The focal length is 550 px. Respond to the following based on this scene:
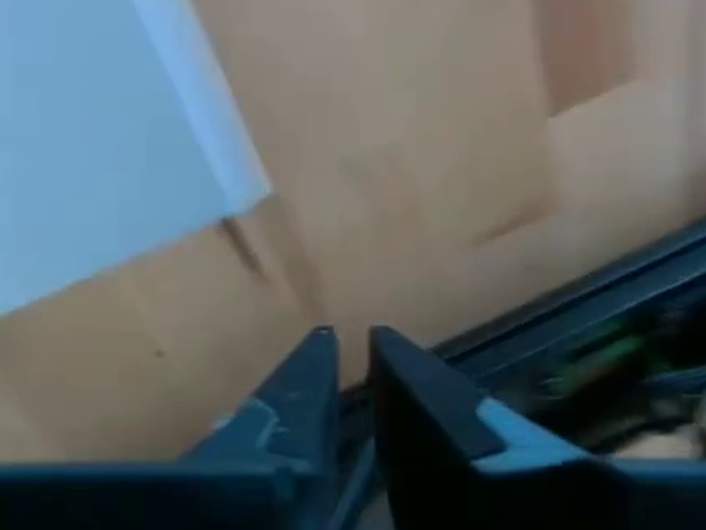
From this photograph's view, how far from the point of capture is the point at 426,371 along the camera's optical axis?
83 millimetres

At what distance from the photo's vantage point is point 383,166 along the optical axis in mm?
156

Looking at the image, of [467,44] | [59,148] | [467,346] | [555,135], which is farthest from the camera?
[467,346]

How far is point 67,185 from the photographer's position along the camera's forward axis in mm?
130

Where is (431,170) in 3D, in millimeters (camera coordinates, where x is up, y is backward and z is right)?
(28, -162, 23)

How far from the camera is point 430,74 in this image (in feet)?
0.48

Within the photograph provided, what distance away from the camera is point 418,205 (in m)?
0.17

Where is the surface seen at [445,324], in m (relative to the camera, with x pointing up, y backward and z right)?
(-0.021, -0.194, 0.032)

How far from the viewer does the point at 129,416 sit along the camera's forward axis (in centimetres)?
17.2

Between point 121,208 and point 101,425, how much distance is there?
7.7 cm

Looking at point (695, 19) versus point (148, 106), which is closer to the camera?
point (148, 106)

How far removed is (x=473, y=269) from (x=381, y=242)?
37mm

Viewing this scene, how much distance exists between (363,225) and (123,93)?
75mm

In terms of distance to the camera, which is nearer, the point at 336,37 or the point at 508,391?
the point at 336,37

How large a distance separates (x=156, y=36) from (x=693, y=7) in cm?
14.9

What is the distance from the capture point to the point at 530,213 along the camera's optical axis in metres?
0.18

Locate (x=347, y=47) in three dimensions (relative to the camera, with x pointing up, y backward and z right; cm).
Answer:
(5.5, -13.6, -0.1)

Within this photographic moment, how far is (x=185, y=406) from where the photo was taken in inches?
6.97

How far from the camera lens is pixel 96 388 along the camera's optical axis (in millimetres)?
162

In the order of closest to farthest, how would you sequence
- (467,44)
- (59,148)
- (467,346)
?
(59,148), (467,44), (467,346)

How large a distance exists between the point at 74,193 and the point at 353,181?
7.4cm

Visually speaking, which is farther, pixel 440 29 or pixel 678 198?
pixel 678 198
